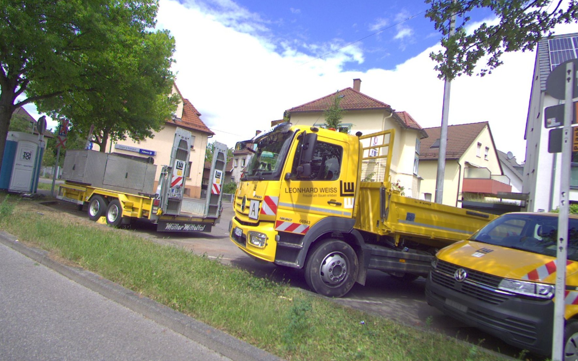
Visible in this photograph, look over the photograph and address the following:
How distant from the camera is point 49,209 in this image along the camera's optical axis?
9770mm

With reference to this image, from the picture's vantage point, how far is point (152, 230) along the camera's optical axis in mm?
9663

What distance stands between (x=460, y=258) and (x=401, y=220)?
152cm

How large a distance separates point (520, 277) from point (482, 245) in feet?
3.31

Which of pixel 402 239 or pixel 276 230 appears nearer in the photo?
pixel 276 230

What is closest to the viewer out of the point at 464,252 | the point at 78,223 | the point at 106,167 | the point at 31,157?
the point at 464,252

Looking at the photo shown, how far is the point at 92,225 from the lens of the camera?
801 cm

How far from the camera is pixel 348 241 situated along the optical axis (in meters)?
5.60

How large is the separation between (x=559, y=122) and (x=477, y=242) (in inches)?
86.3

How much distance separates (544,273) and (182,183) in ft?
25.4

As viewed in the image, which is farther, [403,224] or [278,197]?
[403,224]

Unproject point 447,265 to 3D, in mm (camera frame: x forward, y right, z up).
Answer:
(4608, 2278, -1176)

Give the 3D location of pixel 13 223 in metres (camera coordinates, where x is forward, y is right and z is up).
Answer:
(6.46, -5.55, -0.84)

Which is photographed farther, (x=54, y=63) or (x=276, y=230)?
(x=54, y=63)

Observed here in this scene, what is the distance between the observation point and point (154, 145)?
114 ft

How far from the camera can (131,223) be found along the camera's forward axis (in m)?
10.3

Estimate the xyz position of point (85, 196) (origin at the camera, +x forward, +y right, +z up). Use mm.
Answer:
(9920, -6270, -469)

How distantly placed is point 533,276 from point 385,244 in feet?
9.30

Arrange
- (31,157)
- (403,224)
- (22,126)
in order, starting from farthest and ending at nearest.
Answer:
1. (22,126)
2. (31,157)
3. (403,224)

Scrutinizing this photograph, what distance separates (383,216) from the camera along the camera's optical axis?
5.66 m

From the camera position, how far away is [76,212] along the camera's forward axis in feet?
35.8

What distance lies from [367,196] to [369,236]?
0.78 m

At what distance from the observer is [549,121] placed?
343cm
